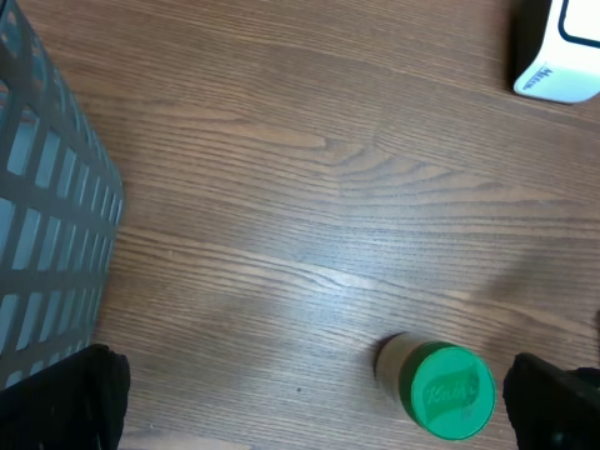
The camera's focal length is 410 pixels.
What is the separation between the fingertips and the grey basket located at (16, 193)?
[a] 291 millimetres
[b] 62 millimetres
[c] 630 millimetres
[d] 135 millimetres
[d] 135 millimetres
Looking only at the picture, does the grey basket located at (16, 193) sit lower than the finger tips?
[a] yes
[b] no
[b] no
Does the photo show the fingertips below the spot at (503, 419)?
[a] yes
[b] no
[b] no
